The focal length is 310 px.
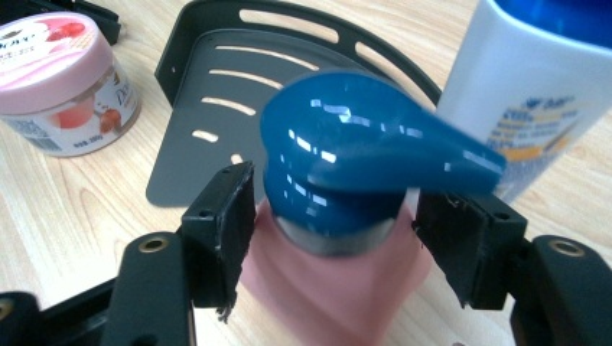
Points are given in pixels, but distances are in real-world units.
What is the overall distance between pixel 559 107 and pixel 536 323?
7.0 cm

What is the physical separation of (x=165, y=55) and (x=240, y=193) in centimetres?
23.2

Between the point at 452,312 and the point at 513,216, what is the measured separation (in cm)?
13.2

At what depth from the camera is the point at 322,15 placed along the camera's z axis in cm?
28.8

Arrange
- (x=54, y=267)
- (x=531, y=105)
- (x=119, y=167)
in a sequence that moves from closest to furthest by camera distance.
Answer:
(x=531, y=105)
(x=54, y=267)
(x=119, y=167)

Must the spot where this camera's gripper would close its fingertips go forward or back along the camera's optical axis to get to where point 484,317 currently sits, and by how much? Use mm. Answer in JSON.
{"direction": "forward", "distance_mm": 62}

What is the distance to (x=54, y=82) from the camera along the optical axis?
0.209 metres

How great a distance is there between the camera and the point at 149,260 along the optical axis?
0.061 metres

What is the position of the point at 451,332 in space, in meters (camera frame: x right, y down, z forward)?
(0.080, 0.088, 0.171)

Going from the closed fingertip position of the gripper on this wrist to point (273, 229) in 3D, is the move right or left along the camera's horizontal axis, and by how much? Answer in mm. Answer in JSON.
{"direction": "left", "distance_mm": 20}

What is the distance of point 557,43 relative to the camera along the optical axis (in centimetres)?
8.1

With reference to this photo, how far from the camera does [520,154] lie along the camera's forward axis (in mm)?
117

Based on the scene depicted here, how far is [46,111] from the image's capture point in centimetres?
21.9

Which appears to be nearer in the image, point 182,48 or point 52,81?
point 52,81

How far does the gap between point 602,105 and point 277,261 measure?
0.386 ft

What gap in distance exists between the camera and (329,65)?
0.303 meters

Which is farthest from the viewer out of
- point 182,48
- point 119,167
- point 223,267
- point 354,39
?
point 182,48

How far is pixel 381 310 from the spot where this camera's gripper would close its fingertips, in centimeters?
4.8

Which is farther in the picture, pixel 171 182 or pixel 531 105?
pixel 171 182

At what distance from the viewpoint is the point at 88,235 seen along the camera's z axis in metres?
0.215

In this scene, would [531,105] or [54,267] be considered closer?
[531,105]

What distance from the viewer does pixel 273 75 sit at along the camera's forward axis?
300 millimetres

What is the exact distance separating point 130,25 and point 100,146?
0.639ft

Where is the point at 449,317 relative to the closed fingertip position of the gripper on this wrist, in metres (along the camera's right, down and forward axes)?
(0.072, 0.075, 0.063)

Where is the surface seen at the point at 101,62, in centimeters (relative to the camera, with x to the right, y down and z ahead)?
(-15.3, -8.2, 23.3)

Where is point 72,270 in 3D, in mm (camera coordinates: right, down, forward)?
(-151, 64, 202)

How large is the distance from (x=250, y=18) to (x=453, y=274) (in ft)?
1.152
